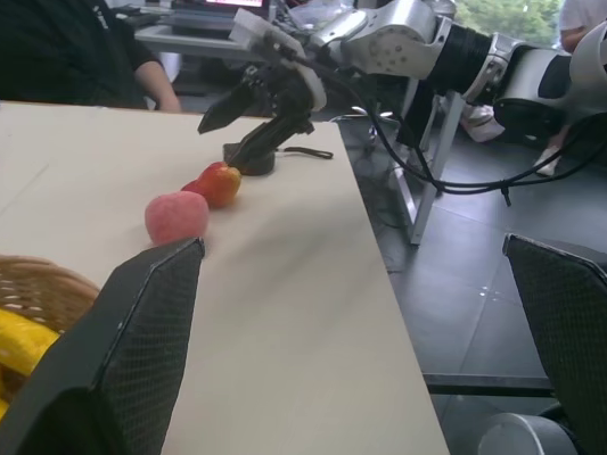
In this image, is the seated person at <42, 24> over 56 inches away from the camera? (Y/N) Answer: N
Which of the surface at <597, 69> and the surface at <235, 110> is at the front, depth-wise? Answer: surface at <597, 69>
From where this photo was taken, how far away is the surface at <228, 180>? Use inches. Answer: 19.2
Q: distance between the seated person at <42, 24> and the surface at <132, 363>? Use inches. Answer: 45.7
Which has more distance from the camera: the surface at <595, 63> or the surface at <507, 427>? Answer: surface at <507, 427>
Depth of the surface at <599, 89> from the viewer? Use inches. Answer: 13.2
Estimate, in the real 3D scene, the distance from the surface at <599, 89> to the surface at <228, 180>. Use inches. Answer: 13.6
